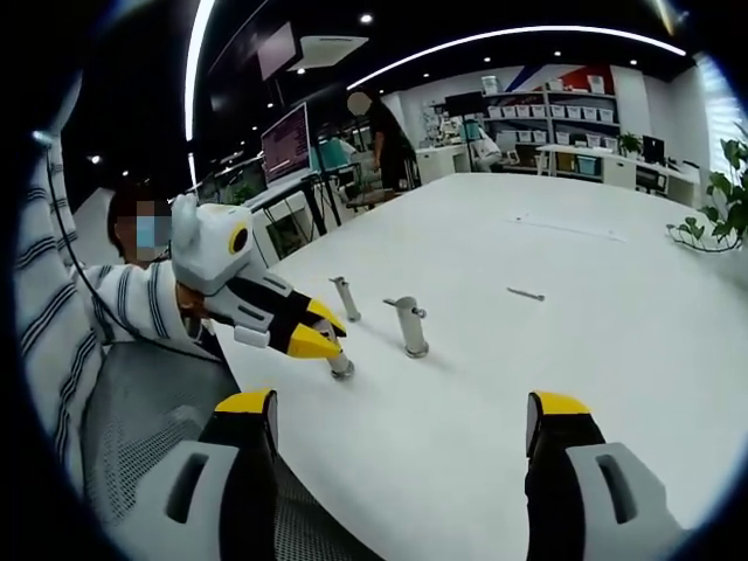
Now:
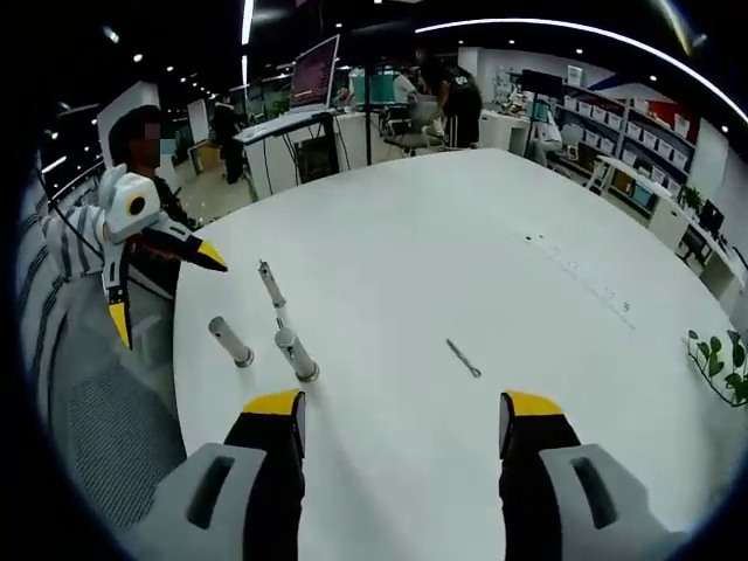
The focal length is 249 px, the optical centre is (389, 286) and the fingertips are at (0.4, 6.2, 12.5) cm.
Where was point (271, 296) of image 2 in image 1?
[347, 311]
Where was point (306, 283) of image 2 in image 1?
[368, 300]
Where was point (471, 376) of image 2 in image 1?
[538, 300]
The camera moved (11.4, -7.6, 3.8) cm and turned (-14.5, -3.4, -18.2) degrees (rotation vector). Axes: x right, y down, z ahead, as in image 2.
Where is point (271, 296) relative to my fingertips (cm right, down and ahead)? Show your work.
In image 1: (347, 311)
Lens distortion: too large to triangulate
Estimated depth ≈ 27.9 cm
Right of the camera ≈ -14.3 cm
Down from the camera ≈ 1.2 cm
From the fingertips = (right, down, depth) - fingertips = (-14.3, 1.2, 27.9) - (0.4, 6.2, 12.5) = (-14.7, -5.0, 15.4) cm
Is that point where the fingertips would close? no
